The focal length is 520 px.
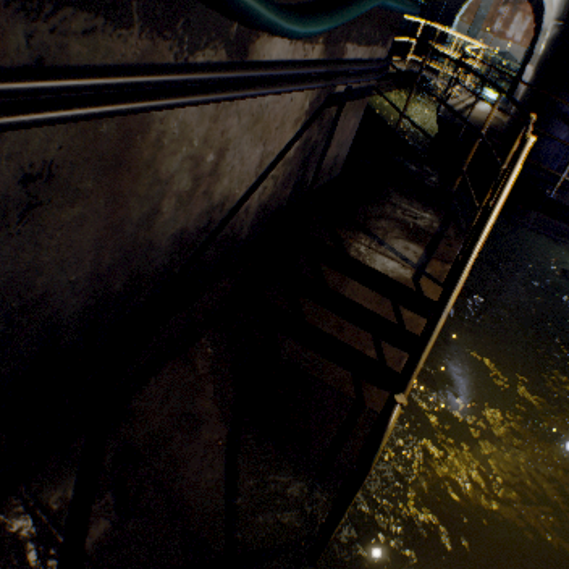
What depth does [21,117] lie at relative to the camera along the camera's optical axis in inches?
60.1

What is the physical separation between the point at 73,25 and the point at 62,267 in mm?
939

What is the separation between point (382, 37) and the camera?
4054 mm

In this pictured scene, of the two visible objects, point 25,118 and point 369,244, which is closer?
point 25,118

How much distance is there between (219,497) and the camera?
9.39ft

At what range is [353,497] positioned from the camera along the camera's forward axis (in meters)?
2.20

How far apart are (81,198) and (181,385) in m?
1.41

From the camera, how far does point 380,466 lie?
11.7ft

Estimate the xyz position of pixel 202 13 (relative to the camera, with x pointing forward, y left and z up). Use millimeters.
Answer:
(2046, 305, 1066)

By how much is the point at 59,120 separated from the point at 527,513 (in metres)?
3.73

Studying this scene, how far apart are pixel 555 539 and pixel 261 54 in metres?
3.63

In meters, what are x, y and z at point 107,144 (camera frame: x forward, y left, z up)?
(2.01, 0.64, 0.53)

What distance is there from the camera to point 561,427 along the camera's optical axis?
444 cm

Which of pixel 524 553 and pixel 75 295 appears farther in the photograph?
pixel 524 553

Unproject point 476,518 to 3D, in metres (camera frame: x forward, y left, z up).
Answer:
(3.40, -1.31, -1.57)

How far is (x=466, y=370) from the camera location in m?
4.73

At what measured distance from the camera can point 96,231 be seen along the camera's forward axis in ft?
7.34

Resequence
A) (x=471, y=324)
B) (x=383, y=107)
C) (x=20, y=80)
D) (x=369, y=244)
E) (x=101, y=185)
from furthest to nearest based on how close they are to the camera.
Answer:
(x=383, y=107) → (x=471, y=324) → (x=369, y=244) → (x=101, y=185) → (x=20, y=80)

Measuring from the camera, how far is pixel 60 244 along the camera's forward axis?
2096 mm

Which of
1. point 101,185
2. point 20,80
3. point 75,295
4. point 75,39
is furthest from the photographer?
point 75,295

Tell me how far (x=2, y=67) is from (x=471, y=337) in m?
4.78

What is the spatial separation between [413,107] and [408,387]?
1395 centimetres

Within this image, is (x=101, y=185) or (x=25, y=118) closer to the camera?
(x=25, y=118)
